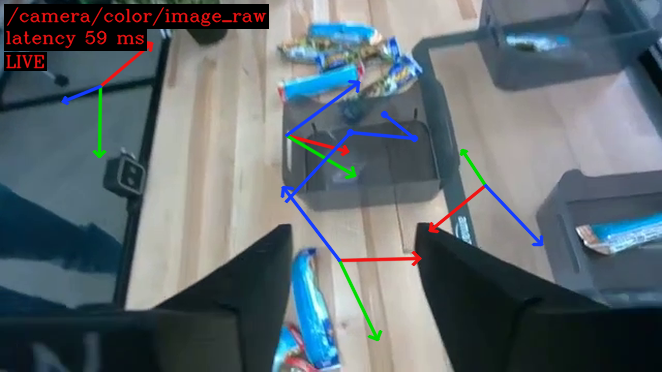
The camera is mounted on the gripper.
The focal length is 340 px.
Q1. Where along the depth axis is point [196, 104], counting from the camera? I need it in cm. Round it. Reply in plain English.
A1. From the lens, point [196, 104] is about 55 cm away.

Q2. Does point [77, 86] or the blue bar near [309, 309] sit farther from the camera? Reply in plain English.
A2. Of point [77, 86] and the blue bar near [309, 309], the one farther from the camera is point [77, 86].

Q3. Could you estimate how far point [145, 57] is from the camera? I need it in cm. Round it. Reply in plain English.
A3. Relative to the camera, point [145, 57] sits at a depth of 184 cm.

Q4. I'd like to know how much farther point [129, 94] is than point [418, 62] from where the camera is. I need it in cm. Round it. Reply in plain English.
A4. Taking point [418, 62] as the reference, point [129, 94] is farther away by 122 cm.

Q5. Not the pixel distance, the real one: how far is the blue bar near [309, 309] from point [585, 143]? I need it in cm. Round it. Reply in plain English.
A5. The straight-line distance between the blue bar near [309, 309] and point [585, 143] is 40 cm.

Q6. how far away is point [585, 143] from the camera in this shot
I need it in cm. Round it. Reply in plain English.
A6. Looking through the camera, point [585, 143] is about 42 cm away.

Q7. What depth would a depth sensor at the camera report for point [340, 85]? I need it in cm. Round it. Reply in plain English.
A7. The distance between the camera and point [340, 85] comes out to 50 cm.

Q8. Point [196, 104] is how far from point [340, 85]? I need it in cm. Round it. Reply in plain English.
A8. A string stretched from point [340, 85] to point [196, 104] would measure 24 cm.

